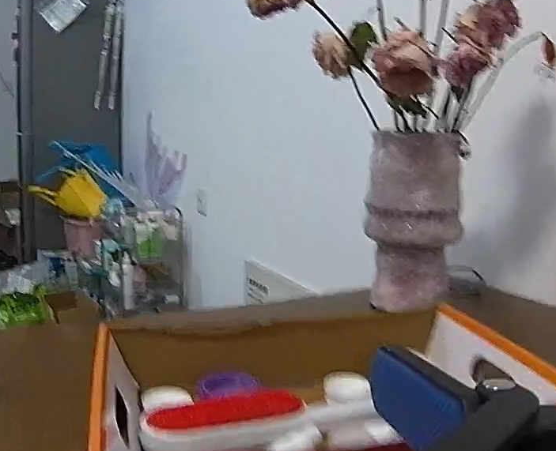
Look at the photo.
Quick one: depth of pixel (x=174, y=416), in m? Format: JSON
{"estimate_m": 0.420}
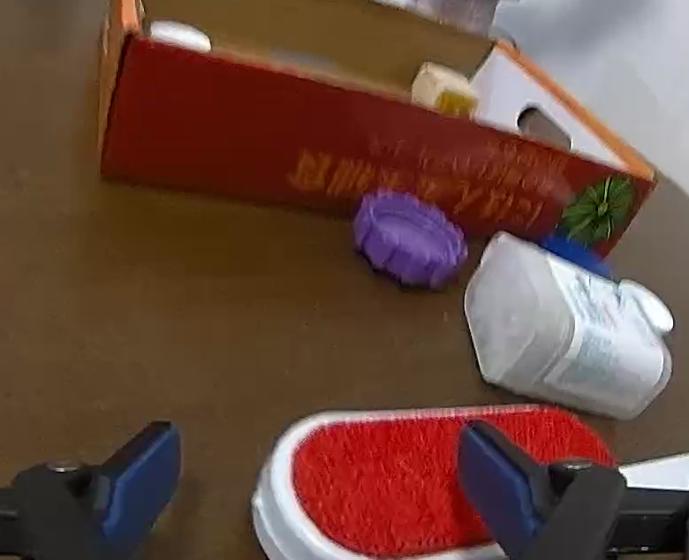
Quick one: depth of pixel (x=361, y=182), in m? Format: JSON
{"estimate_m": 0.318}
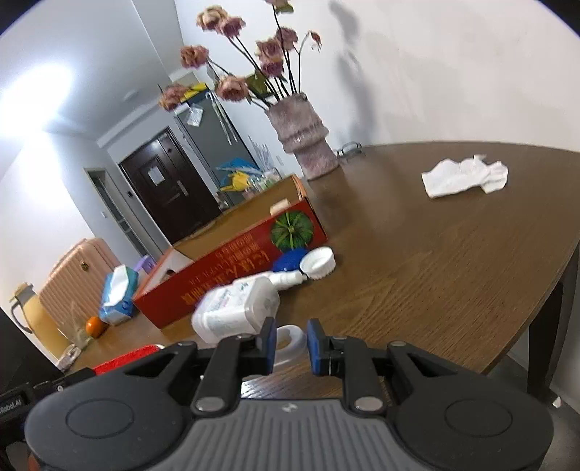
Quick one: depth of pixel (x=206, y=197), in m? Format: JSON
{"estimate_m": 4.678}
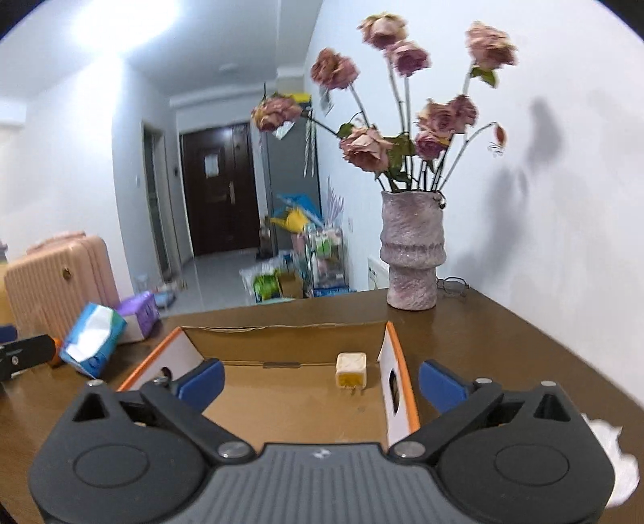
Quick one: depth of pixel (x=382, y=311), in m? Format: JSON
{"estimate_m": 0.612}
